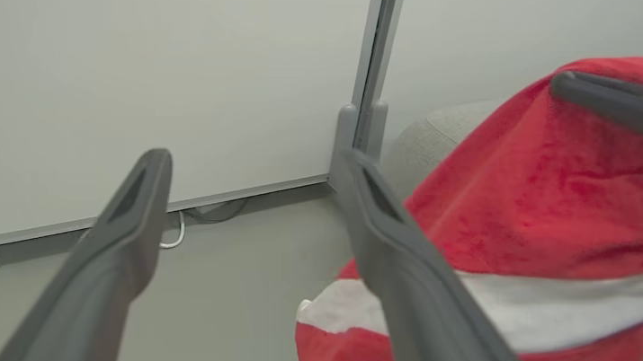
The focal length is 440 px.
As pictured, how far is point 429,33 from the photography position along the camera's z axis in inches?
35.23

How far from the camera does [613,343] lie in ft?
0.54

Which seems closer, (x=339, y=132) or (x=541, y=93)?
(x=541, y=93)

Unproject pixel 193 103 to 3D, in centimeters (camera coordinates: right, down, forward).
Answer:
(-21.6, -12.9, 71.5)

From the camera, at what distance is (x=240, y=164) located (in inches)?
32.79

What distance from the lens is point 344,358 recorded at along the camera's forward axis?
0.635 feet

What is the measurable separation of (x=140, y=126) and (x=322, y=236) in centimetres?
42.2

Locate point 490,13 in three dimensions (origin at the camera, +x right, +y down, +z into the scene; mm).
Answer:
(359, -355, 941)

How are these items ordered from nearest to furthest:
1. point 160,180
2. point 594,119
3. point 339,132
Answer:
1. point 160,180
2. point 594,119
3. point 339,132

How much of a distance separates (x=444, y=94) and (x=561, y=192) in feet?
2.93

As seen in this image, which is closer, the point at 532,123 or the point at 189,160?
the point at 532,123

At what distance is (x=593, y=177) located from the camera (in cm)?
16.5

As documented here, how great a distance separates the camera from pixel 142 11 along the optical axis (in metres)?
0.59

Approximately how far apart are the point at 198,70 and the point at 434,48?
506 mm

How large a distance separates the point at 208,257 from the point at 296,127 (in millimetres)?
298

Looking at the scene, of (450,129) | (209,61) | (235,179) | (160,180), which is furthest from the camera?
(235,179)

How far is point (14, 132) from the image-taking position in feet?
1.94

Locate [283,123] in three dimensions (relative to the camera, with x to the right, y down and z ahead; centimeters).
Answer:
(-7.3, -10.9, 83.2)

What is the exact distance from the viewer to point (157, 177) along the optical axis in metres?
0.09

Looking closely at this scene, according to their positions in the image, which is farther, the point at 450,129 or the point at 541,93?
the point at 450,129

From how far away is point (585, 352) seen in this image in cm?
16.5

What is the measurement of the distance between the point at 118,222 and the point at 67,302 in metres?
0.02

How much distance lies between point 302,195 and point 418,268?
3.108 ft
